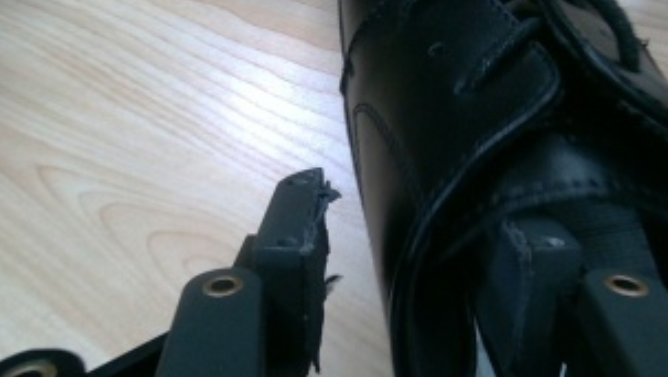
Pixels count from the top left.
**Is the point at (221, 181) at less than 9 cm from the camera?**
no

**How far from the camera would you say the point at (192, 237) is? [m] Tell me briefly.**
The distance from the camera to the point at (192, 237) is 0.204 m.

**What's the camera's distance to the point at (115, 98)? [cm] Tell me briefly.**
Seen from the camera, the point at (115, 98) lies at a depth of 24.1 cm.

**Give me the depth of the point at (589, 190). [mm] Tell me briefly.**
In this image, the depth of the point at (589, 190) is roughly 77 mm.

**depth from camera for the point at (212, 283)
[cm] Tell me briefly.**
In camera coordinates, the point at (212, 283) has a depth of 7.3 cm.

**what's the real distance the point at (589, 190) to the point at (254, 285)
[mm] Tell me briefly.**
The Euclidean distance from the point at (589, 190) to the point at (254, 285) measures 56 mm.

